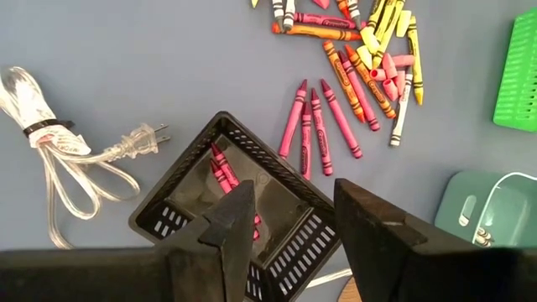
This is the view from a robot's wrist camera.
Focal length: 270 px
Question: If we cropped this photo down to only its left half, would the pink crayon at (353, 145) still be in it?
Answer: no

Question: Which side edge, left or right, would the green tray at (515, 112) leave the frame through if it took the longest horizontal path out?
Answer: left

